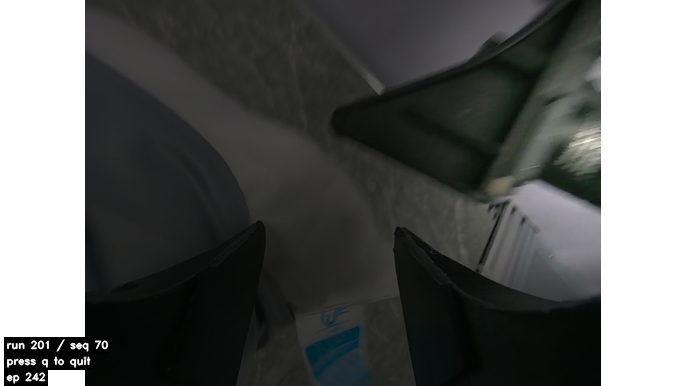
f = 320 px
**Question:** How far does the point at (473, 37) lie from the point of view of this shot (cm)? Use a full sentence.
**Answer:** The depth at the point at (473, 37) is 46.6cm.

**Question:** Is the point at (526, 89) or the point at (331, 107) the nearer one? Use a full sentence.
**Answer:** For the point at (526, 89) versus the point at (331, 107), closer to the camera is the point at (526, 89).

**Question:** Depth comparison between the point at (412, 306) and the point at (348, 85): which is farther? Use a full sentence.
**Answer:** Ranking the point at (412, 306) and the point at (348, 85) by depth, the farther comes out as the point at (348, 85).

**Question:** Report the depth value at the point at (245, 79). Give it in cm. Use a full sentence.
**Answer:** The point at (245, 79) appears at a camera distance of 42.4cm.

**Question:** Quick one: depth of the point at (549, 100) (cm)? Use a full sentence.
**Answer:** In this image, the depth of the point at (549, 100) is roughly 13.0cm.

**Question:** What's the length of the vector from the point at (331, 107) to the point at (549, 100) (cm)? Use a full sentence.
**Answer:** Going straight from the point at (331, 107) to the point at (549, 100) covers 37.6cm.

